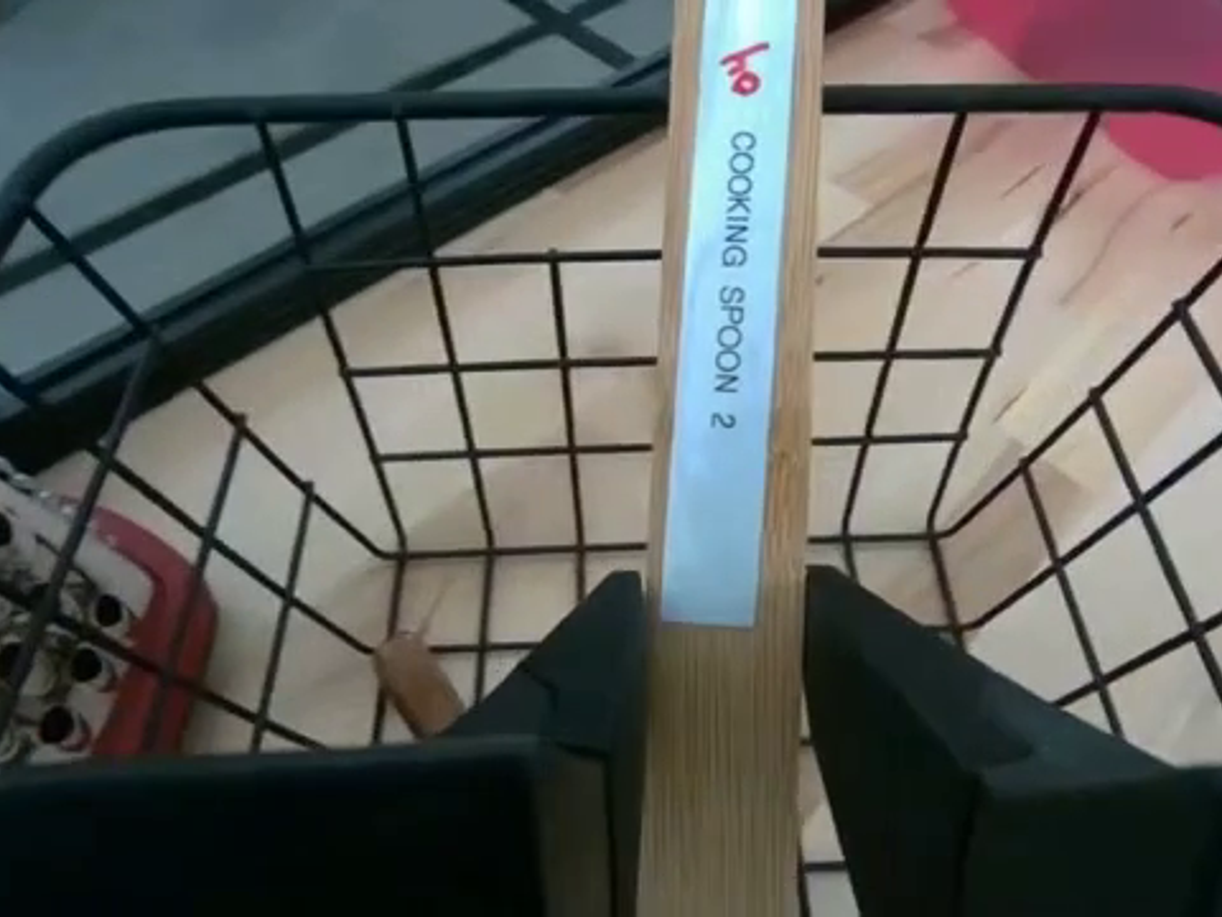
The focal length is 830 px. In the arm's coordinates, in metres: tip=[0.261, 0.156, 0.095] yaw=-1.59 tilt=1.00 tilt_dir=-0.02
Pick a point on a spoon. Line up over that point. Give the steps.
Spoon: pixel (731, 334)
Going straight down, the gripper lands at: (743, 610)
Error right in the picture ≈ -0.001 m
Error up in the picture ≈ 0.025 m
Picture right, in the arm's axes = (cos(yaw), sin(yaw)) = (cos(-1.59), sin(-1.59)) = (-0.019, -1.000)
Picture up, in the arm's axes = (-sin(yaw), cos(yaw)) = (1.000, -0.019)
Move = error right * picture right + error up * picture up = -0.001 * (-0.019, -1.000) + 0.025 * (1.000, -0.019) = (0.025, 0.001) m
Goal = tip + move = (0.261, 0.156) + (0.025, 0.001) = (0.286, 0.157) m
Length of the move = sqrt(0.025^2 + 0.001^2) = 0.025 m
Lined up already (within 0.02 m)? 0.025 >= 0.02, so no
